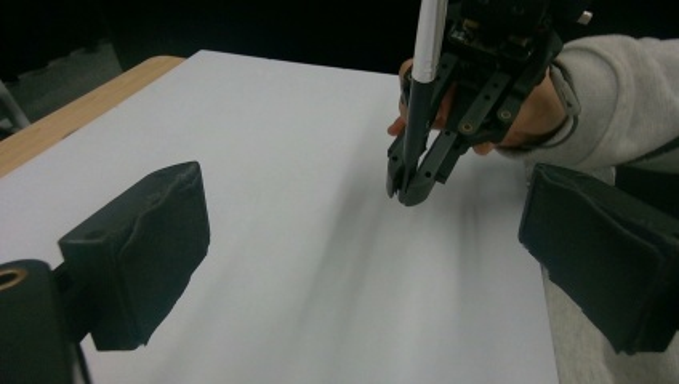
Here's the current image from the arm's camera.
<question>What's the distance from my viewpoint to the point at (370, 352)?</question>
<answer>22.5 centimetres</answer>
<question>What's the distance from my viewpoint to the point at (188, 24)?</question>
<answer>117.3 centimetres</answer>
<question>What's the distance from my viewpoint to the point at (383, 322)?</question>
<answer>24.0 centimetres</answer>
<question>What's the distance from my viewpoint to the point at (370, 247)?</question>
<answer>28.9 centimetres</answer>
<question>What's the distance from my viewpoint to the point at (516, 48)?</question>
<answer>19.6 centimetres</answer>
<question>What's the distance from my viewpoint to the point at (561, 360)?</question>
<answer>25.6 centimetres</answer>
